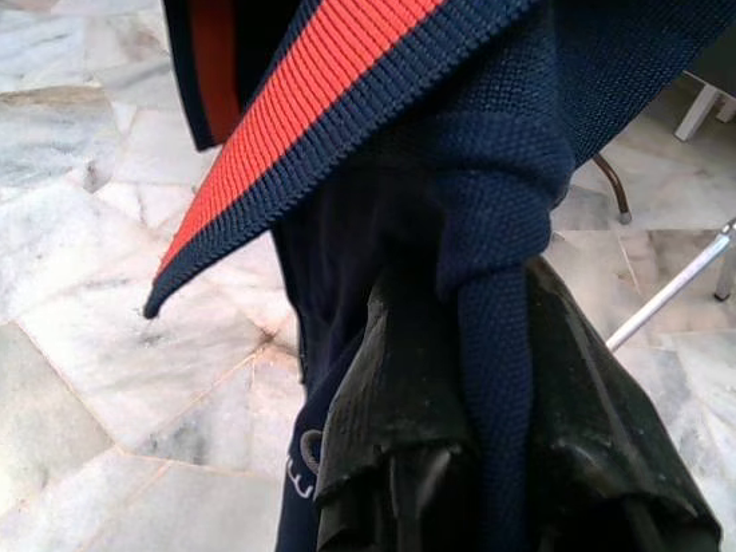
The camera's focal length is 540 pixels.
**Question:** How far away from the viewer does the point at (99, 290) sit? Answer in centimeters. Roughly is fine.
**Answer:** 102 centimeters

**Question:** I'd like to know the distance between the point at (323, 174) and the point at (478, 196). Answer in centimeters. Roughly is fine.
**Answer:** 2 centimeters

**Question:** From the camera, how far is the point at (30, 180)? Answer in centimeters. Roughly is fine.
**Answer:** 119 centimeters

